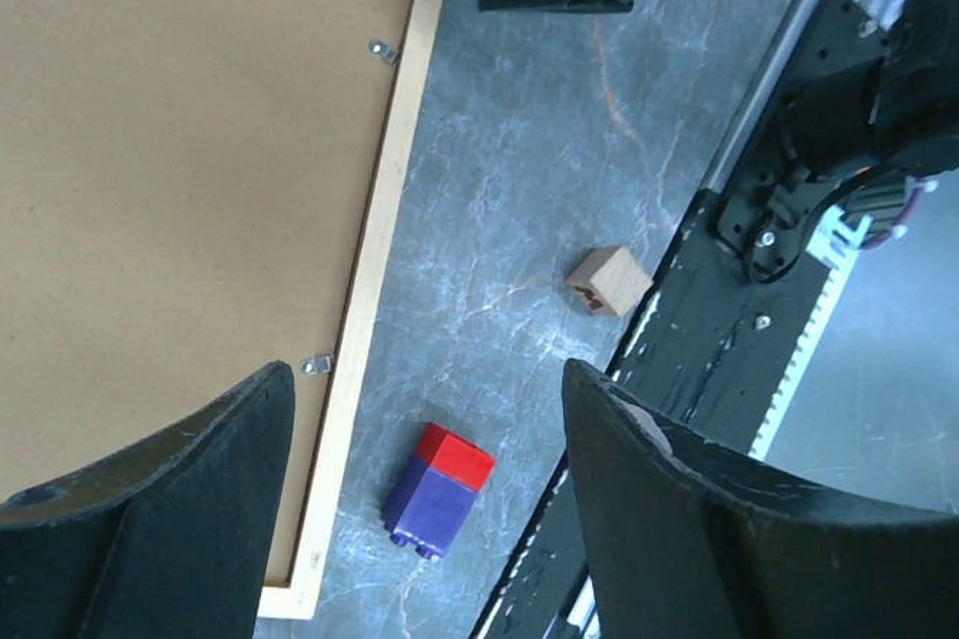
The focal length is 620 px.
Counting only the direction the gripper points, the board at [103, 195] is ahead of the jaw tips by 14.9 cm.
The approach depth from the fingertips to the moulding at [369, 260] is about 14.3 cm.
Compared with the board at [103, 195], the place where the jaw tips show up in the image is lower.
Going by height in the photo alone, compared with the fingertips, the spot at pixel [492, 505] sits lower.
